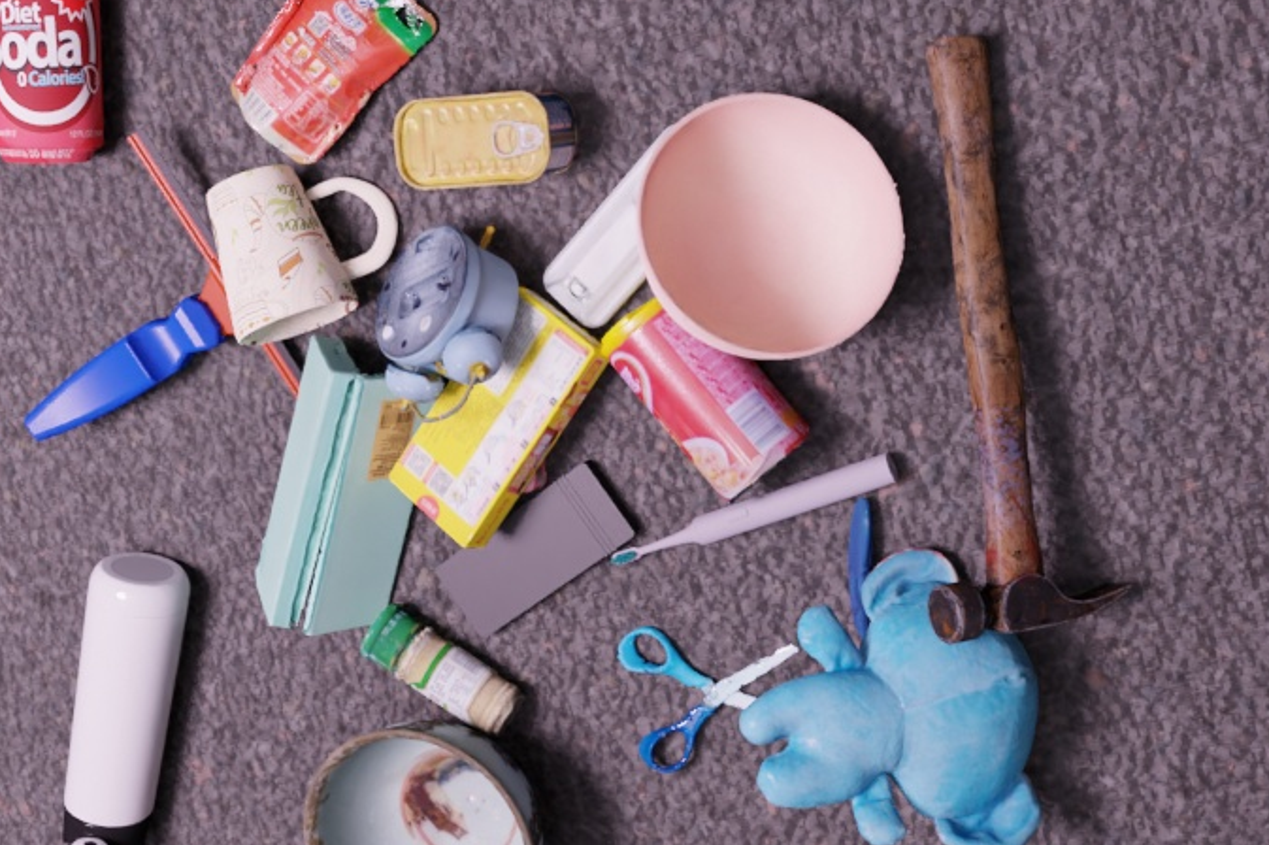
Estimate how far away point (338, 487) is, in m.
1.095
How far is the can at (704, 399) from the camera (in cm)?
102.4
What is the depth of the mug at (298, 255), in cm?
110.6
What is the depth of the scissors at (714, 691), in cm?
109.6
